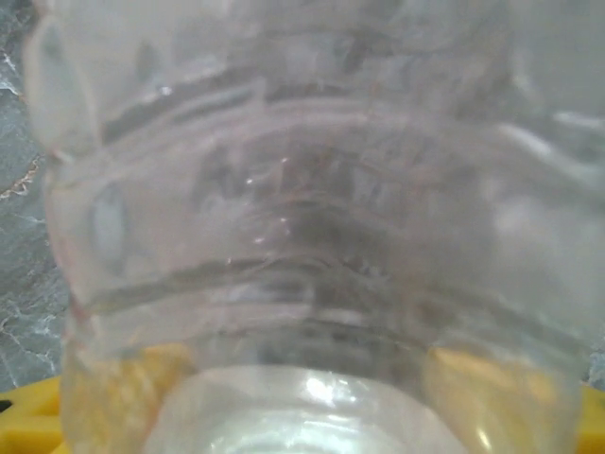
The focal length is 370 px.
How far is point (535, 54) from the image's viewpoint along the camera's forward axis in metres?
0.092

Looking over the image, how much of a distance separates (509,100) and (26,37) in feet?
0.441

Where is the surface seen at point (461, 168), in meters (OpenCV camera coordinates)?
(0.040, -0.014, 0.094)

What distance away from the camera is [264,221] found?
98 mm

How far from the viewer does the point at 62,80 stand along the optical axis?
0.104 m

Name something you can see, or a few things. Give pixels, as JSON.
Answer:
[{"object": "clear bottle", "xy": [303, 188]}]

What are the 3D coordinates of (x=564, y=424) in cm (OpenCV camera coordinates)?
(4.2, 3.2, 5.9)

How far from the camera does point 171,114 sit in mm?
101

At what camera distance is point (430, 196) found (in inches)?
3.74

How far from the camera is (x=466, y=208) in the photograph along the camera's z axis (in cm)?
9.4

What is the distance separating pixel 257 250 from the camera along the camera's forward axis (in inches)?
3.85

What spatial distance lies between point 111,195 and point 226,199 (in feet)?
0.109

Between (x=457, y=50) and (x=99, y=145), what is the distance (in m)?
0.100

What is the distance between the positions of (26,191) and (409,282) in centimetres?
11.0

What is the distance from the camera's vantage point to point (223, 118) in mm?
100
